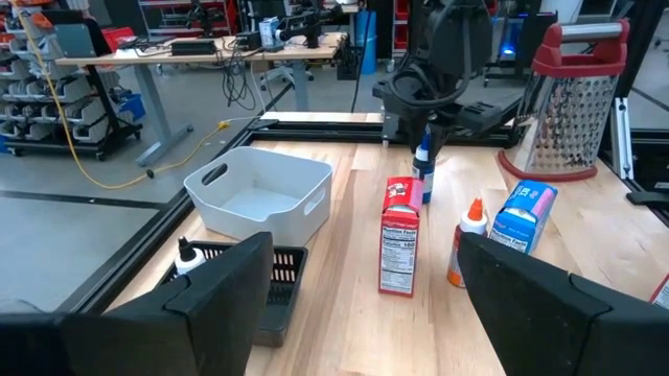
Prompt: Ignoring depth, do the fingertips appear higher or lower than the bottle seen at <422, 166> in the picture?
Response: Lower

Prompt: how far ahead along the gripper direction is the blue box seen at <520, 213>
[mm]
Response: 198 mm

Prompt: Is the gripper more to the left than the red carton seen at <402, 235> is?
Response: Yes

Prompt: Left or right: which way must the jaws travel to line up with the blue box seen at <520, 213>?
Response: Right

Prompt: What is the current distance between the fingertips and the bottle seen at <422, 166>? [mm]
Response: 432 mm

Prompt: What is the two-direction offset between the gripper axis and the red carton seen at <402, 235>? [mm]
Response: Right by 56 mm, then down by 106 mm

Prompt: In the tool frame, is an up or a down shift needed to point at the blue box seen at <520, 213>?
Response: Down

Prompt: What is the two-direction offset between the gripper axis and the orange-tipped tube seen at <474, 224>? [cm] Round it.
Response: Right by 14 cm, then down by 10 cm

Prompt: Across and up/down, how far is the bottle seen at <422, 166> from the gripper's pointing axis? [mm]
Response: Right by 120 mm, then down by 87 mm

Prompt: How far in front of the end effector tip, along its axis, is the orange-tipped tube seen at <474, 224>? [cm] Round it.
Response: 23 cm

